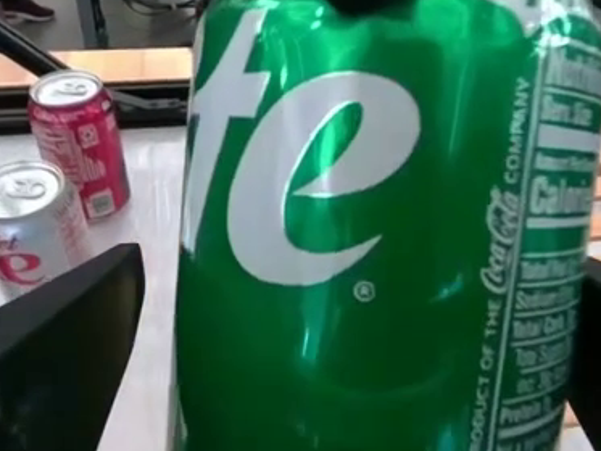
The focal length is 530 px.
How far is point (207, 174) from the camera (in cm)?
7.5
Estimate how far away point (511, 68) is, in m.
0.065
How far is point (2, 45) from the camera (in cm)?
50.4
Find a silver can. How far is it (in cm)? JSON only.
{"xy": [28, 223], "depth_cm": 31.2}
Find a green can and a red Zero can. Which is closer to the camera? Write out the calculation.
Green can: pixel (397, 129), depth ≈ 6.5 cm
Red Zero can: pixel (74, 126), depth ≈ 40.4 cm
Comparison: 6.5 < 40.4
Closer: green can
